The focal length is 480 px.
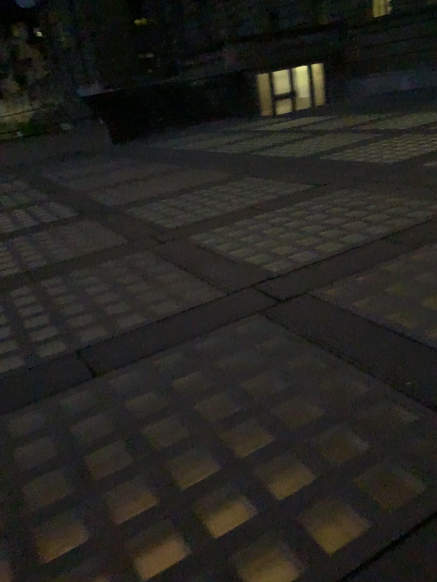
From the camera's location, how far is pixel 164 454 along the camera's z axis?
6.82 ft

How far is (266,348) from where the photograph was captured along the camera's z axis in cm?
278

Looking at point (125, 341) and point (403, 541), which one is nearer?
point (403, 541)

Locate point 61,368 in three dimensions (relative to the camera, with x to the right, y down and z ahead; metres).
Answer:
(-0.92, 0.49, 2.86)

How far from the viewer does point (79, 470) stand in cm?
206

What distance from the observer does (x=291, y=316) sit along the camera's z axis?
10.1 feet

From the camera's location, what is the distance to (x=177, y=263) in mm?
4266

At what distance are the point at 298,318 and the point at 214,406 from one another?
96 cm

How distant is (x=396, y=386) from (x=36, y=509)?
5.34 ft

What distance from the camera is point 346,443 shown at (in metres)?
1.99

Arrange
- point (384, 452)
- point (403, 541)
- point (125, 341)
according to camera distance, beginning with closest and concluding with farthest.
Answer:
point (403, 541), point (384, 452), point (125, 341)

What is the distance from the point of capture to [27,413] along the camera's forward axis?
2.49 meters

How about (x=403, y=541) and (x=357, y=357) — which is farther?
(x=357, y=357)

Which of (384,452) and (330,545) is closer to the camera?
(330,545)

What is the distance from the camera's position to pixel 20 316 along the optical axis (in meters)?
3.65

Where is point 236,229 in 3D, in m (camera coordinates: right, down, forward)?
(0.20, -0.56, 4.92)

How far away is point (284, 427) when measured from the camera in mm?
2127

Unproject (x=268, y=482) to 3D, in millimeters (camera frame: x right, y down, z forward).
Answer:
(194, 749, 1839)

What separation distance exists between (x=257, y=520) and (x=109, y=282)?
109 inches

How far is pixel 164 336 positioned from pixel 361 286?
4.53ft

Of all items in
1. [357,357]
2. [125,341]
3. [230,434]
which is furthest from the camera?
[125,341]

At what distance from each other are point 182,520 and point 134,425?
2.04 feet

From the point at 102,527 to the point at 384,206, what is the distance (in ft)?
13.4
